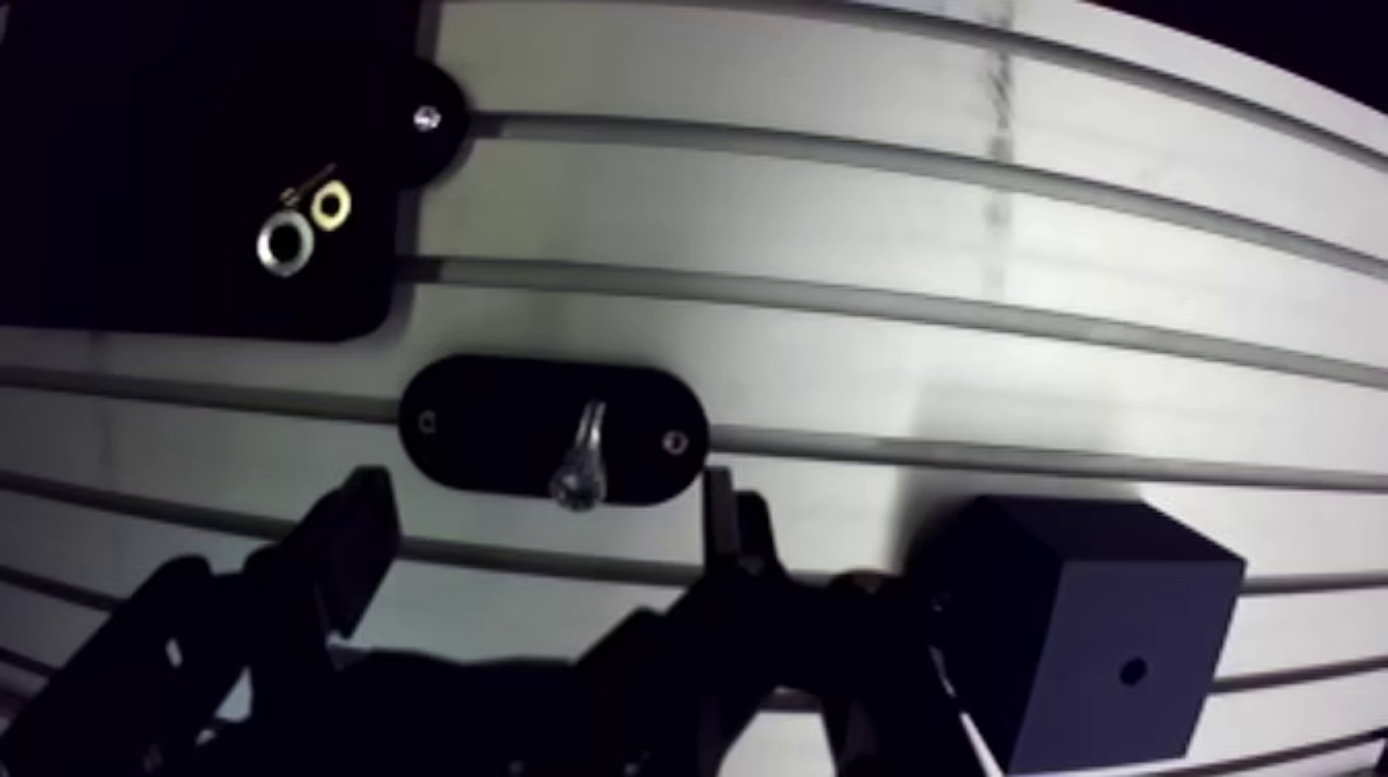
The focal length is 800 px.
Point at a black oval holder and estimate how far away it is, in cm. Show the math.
Position in the image: (488, 406)
Edge pixels: (399, 419), (706, 441)
Size in the image = sqrt((706 - 399)**2 + (441 - 419)**2) = 308 px
Actual size ~ 10.3 cm
Depth = focal length * actual size / size in the image = 800 * 10.3 / 308 = 26.8 cm
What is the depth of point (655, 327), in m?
0.261
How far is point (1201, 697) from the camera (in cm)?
21.2
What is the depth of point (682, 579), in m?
0.280
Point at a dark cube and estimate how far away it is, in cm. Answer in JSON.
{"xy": [1077, 589], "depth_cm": 20.3}
